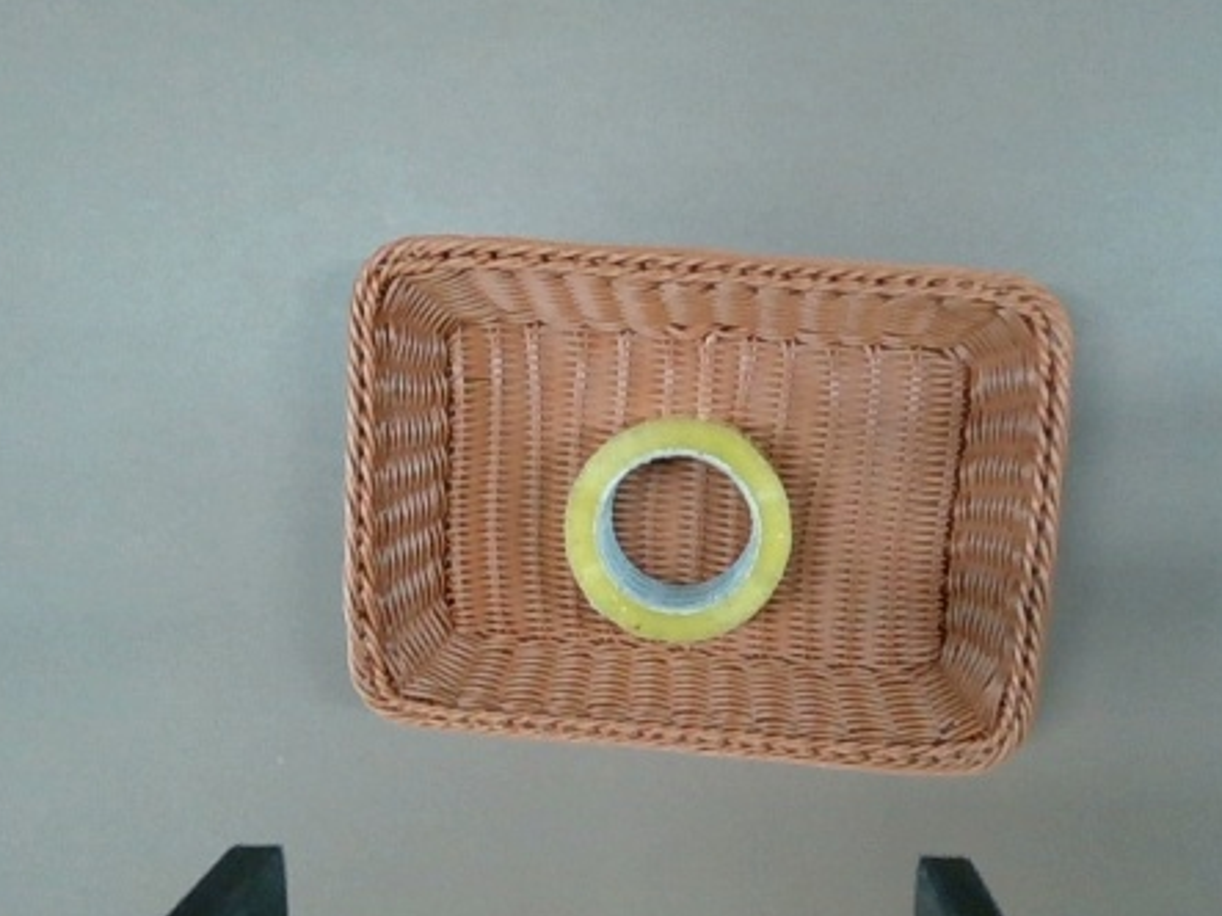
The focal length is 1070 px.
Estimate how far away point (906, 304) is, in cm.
51.4
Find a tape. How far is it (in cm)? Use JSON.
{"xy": [602, 544], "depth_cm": 54.0}
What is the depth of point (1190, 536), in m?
0.568
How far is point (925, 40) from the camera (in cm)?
54.1
